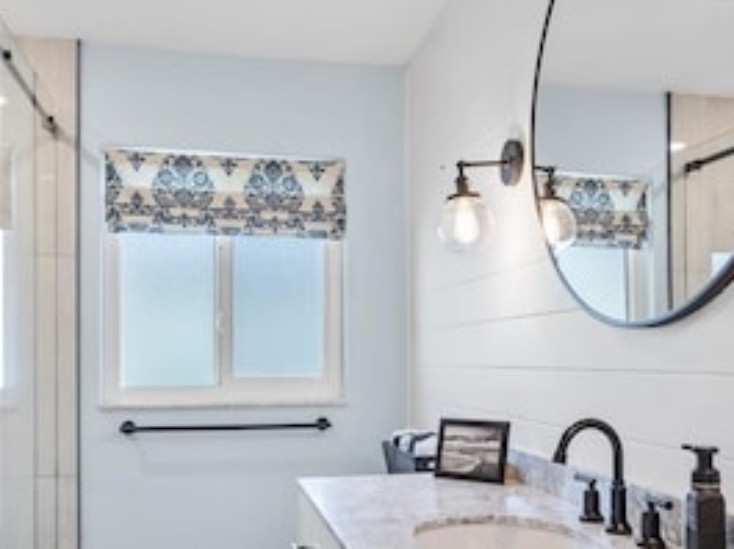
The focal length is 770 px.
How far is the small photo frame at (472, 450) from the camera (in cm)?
189.8
